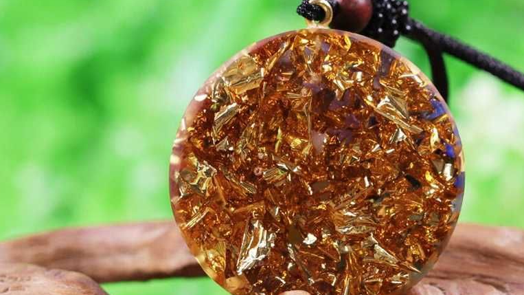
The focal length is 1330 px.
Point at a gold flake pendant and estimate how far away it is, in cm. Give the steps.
Position in the image: (318, 170)
Opposite edges: (172, 166), (462, 177)
Size in pixels = sqrt((462 - 172)**2 + (177 - 166)**2) = 290 px
Physical size ~ 4.2 cm
Distance from the camera = focal length * physical size / size in pixels = 1330 * 4.2 / 290 = 19.3 cm
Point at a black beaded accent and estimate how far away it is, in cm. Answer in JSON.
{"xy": [386, 17], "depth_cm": 21.3}
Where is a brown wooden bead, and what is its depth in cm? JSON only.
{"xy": [350, 8], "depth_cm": 20.7}
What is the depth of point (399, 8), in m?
0.215
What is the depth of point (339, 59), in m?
0.192
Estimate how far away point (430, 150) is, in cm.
19.2
